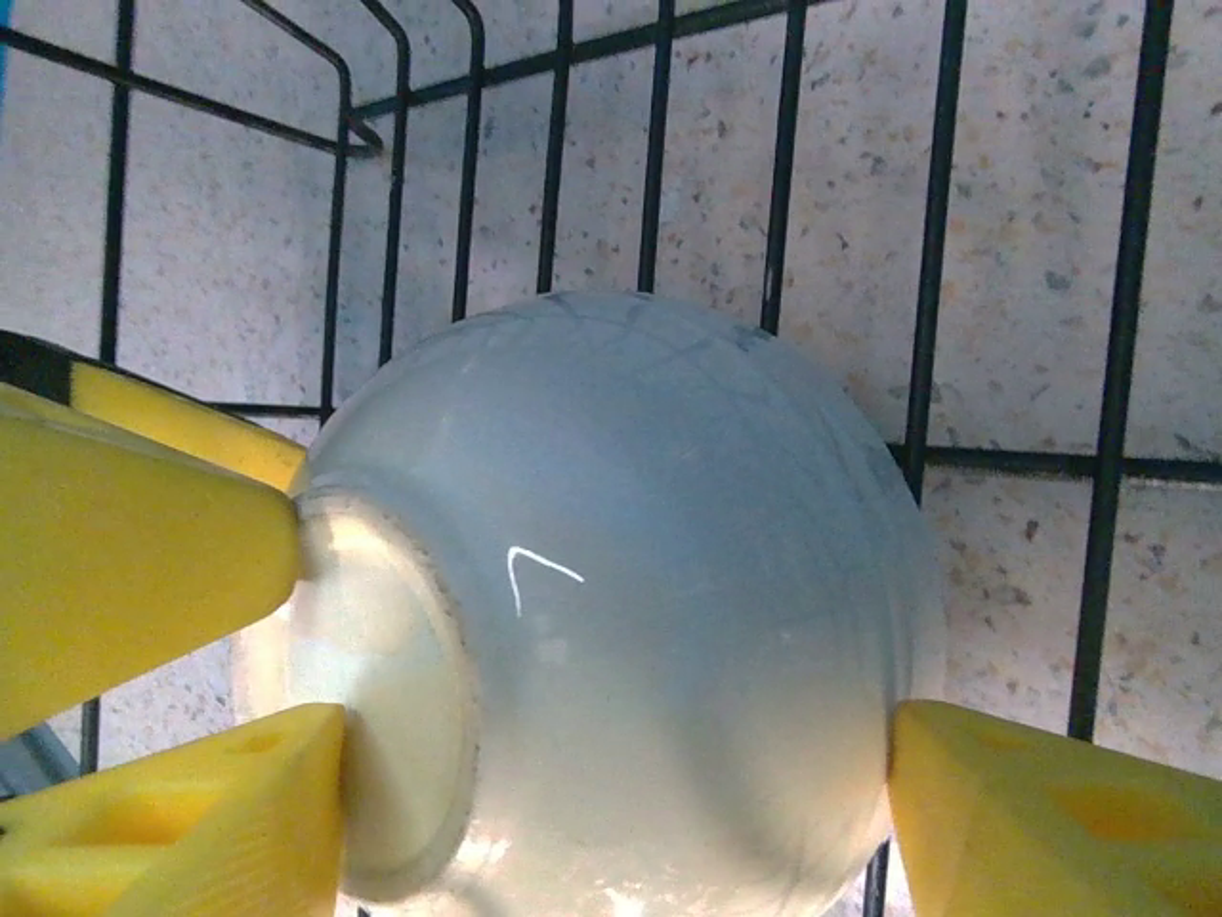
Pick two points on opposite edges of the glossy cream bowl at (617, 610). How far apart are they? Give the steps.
Actual span ≈ 8.7 cm
Edge pixels: (289, 605), (938, 605)
Span in the image = 938 − 289 = 649 px
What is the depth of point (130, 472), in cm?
7.6
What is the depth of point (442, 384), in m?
0.093
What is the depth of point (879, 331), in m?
0.142
